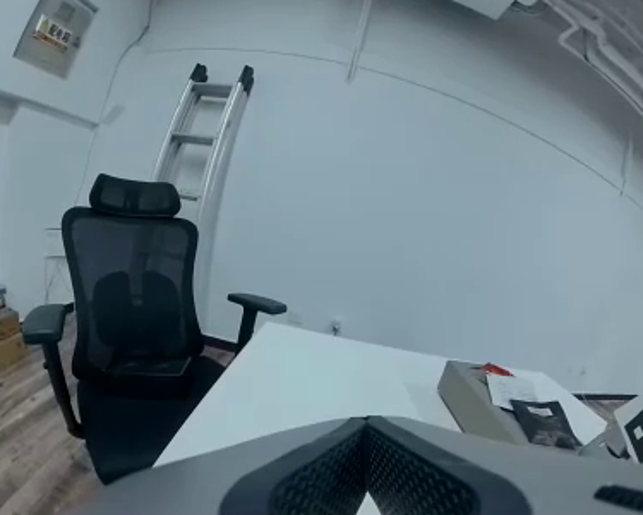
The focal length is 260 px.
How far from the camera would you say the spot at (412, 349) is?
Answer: Roughly 172 cm.
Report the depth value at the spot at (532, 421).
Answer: Roughly 22 cm.
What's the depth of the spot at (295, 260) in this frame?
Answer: Close to 174 cm.
